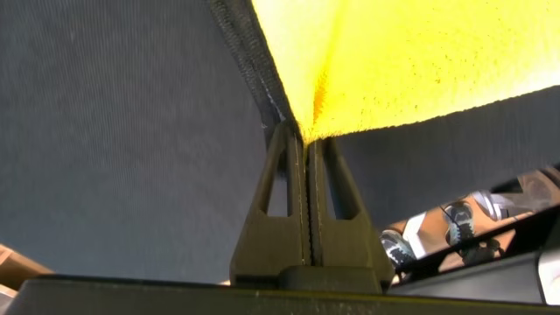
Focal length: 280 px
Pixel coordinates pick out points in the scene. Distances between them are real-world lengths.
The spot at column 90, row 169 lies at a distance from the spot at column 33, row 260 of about 16.8cm.
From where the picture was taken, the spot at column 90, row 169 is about 23.1cm away.
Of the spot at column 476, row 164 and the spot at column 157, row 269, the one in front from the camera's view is the spot at column 476, row 164.
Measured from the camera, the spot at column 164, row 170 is 22.9cm away.
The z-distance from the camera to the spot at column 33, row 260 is 30.5cm.
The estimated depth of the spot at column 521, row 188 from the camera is 23.5cm.
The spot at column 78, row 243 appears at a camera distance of 28.6cm.
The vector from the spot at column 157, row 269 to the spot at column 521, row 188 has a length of 35.8cm.
